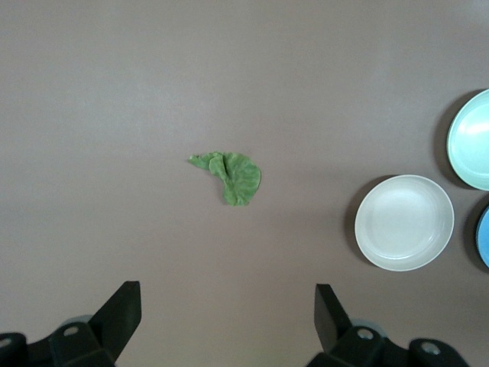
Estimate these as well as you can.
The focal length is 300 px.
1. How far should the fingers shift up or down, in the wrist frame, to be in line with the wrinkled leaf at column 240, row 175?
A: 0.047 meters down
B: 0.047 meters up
B: 0.047 meters up
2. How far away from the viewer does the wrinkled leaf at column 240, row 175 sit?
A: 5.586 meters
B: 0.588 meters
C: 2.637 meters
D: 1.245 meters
B: 0.588 meters
